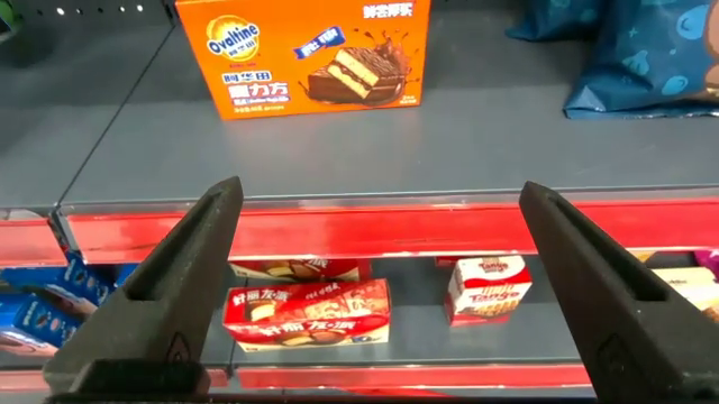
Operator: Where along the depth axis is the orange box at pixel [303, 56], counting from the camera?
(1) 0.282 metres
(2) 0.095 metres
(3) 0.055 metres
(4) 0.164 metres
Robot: 1
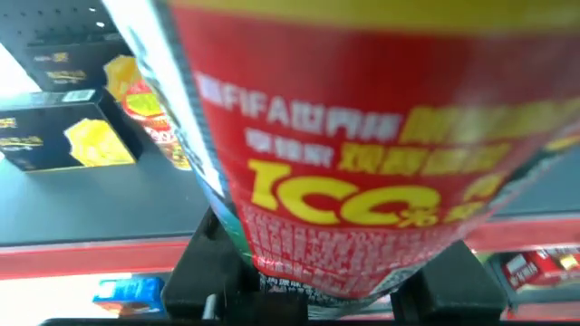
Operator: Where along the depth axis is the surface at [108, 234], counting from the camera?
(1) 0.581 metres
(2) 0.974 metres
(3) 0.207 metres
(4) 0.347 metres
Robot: 4
